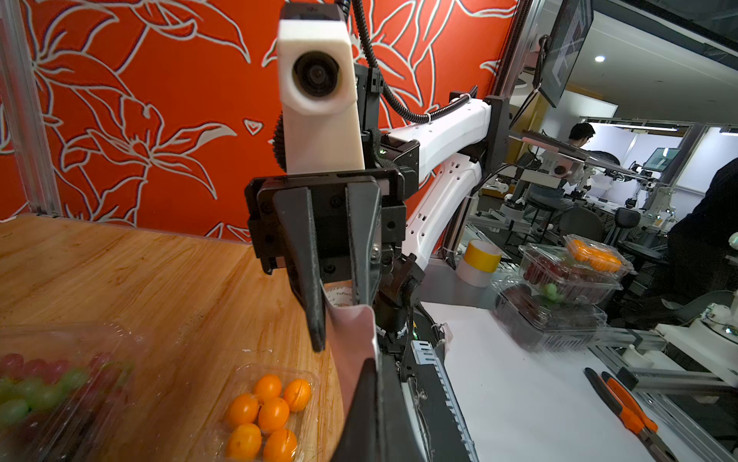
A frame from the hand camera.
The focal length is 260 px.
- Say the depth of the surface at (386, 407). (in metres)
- About 0.069m.
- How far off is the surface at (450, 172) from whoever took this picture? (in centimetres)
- Roughly 43.2cm from the viewpoint.
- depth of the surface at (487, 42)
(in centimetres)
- It's roughly 63.0cm from the lens.
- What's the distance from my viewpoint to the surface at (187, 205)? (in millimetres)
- About 671mm from the camera.
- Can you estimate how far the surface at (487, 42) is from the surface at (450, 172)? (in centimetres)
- Roughly 41.7cm in a straight line.
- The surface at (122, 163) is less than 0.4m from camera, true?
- Nope.
